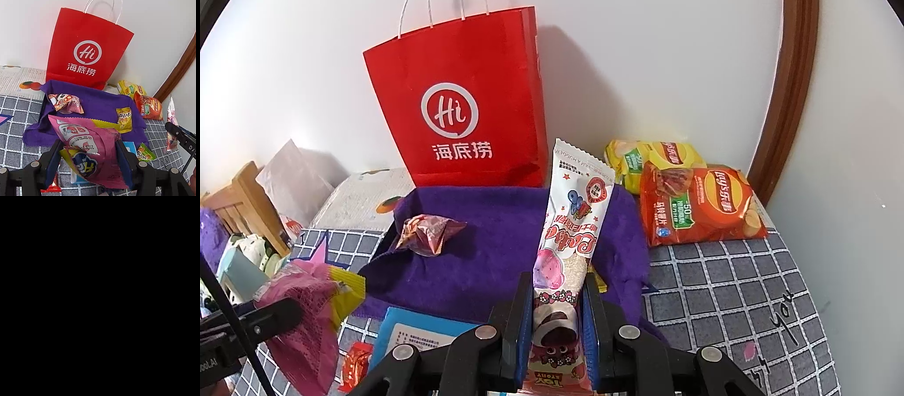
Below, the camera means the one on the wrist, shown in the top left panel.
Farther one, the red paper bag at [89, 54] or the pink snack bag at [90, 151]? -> red paper bag
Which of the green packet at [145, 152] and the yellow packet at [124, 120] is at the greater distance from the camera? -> yellow packet
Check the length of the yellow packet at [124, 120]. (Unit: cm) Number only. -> 8.2
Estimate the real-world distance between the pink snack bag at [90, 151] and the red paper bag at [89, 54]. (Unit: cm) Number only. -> 29.9
